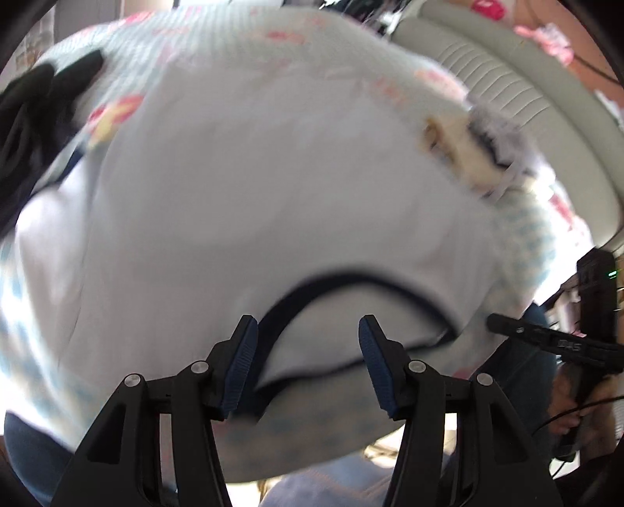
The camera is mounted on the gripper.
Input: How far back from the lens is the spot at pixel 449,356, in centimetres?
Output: 16.4 cm
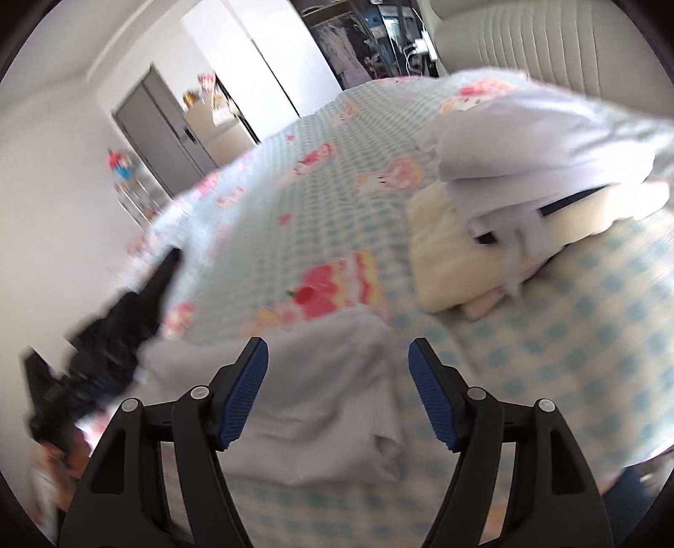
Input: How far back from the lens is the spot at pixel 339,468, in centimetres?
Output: 15.7 cm
